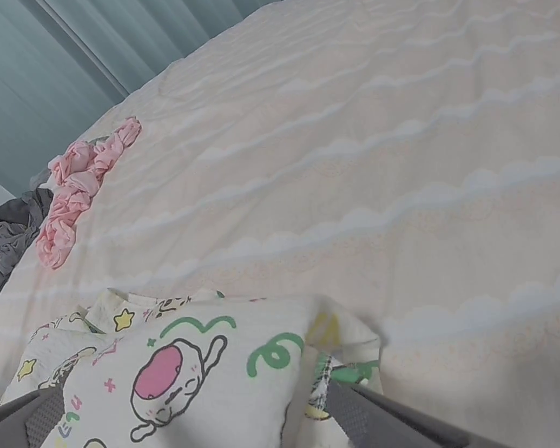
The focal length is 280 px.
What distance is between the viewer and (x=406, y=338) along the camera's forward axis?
5.33 inches

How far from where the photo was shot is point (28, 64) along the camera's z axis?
3.513ft

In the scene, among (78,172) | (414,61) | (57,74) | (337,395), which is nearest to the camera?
(337,395)

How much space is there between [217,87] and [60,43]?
1.361 metres

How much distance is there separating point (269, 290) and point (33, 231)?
71.4 cm

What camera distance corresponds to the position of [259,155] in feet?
0.944

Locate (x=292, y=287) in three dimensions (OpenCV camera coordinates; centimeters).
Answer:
(0.9, 4.0, 18.1)

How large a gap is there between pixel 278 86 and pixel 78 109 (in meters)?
1.627

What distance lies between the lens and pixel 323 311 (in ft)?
0.359

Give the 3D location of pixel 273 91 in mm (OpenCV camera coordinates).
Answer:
(-2, -177, 369)

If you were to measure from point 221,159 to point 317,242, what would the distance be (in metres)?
0.172

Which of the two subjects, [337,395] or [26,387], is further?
[26,387]

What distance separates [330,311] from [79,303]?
0.968 feet

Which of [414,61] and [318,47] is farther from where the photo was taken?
[318,47]

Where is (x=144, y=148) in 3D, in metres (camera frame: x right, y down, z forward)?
(-0.254, -0.153, 0.492)

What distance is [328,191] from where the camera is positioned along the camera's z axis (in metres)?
0.220

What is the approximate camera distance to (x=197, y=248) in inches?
9.38

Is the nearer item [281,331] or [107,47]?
[281,331]

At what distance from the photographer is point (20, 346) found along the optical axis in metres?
0.250

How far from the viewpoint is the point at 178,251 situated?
246 mm

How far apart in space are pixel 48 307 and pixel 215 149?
0.315 metres

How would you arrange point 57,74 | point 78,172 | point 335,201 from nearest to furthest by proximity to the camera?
point 335,201 → point 78,172 → point 57,74

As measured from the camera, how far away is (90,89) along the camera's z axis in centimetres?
128.8
